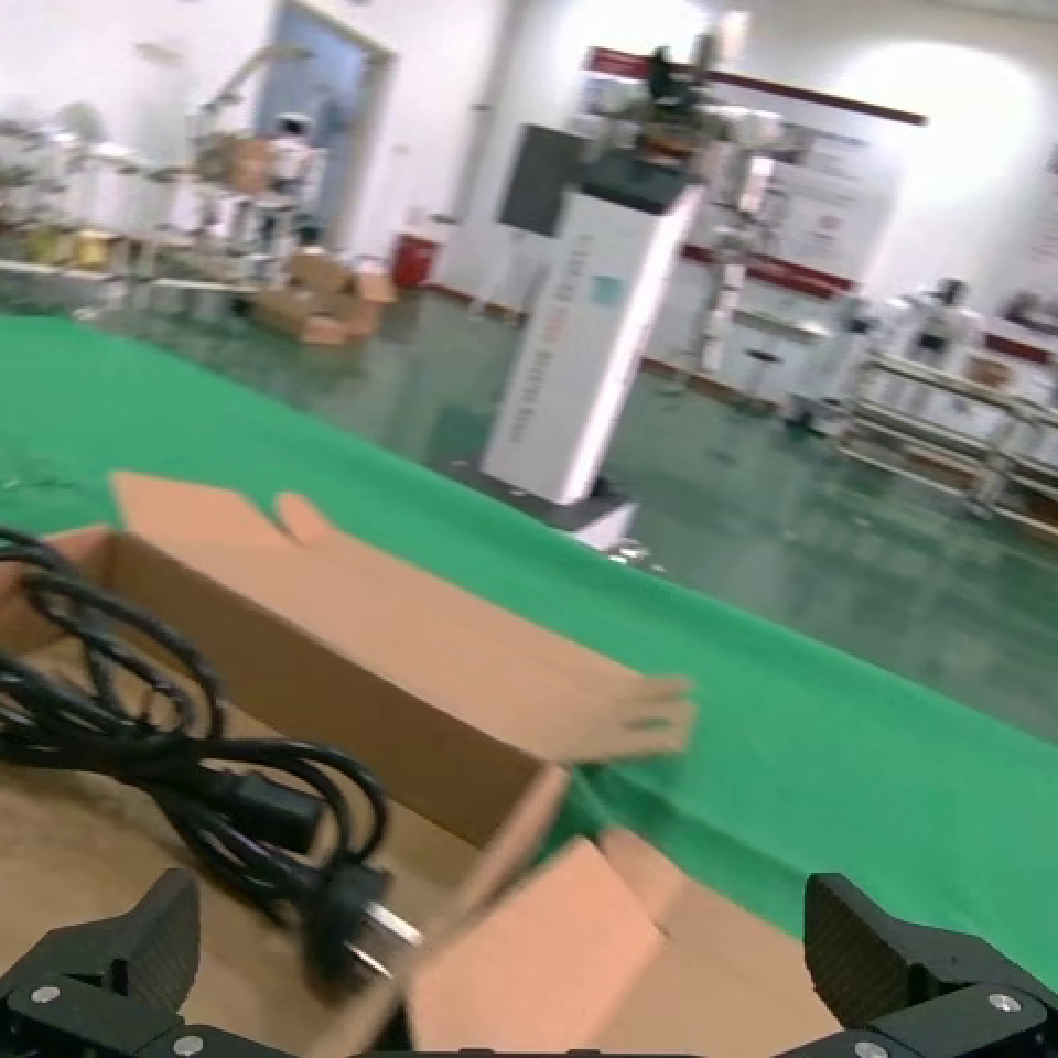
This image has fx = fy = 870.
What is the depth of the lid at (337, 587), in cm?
43.3
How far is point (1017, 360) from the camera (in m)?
5.515
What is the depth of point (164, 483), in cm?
49.2
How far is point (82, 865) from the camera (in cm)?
29.1
